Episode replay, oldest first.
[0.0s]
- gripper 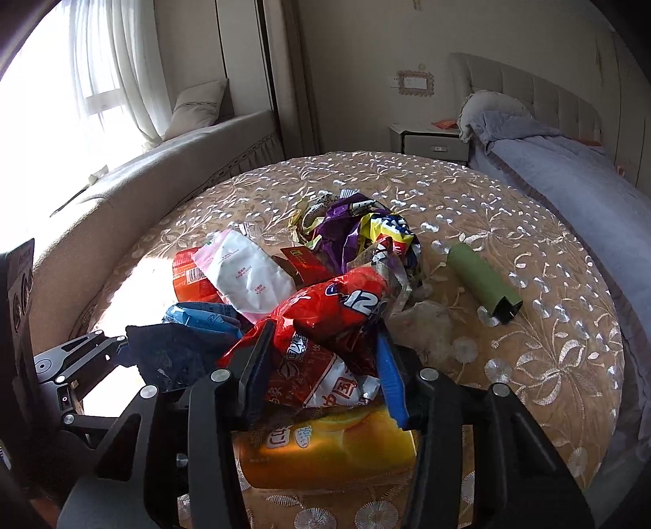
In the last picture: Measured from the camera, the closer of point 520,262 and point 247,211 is point 520,262.
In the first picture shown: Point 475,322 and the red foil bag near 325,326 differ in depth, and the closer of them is the red foil bag near 325,326.
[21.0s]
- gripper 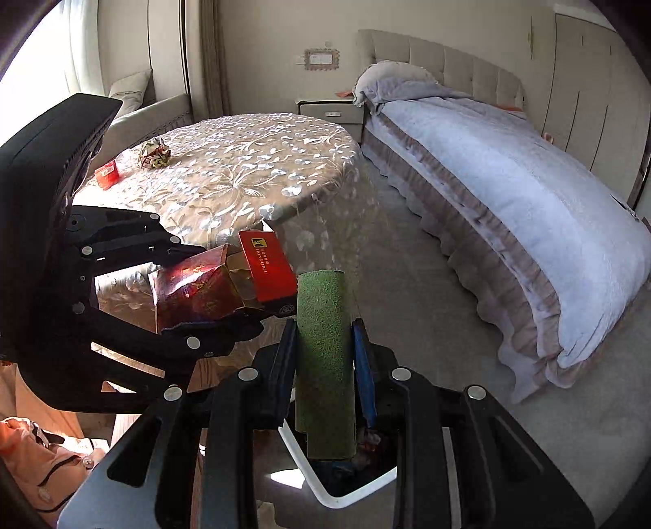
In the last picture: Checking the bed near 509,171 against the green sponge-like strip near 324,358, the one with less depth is the green sponge-like strip.
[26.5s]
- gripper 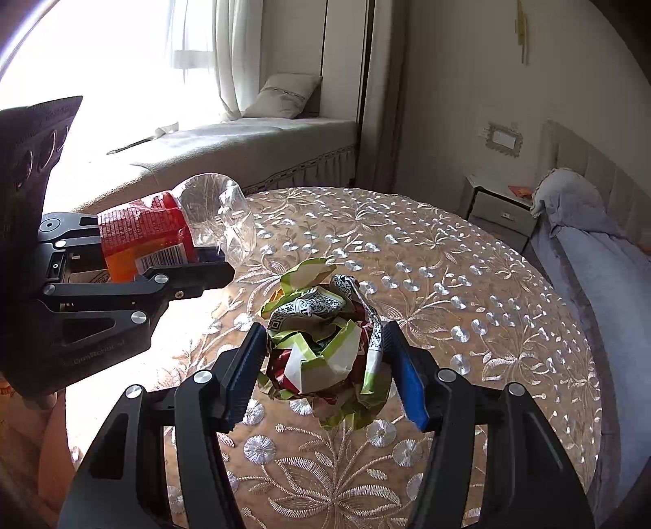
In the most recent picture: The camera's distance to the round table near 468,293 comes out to 30.6 centimeters.
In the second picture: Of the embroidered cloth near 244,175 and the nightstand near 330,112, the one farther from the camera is the nightstand.
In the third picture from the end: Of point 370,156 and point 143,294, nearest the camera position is point 143,294.
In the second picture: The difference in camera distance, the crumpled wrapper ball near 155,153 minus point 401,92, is -90.0 centimeters.
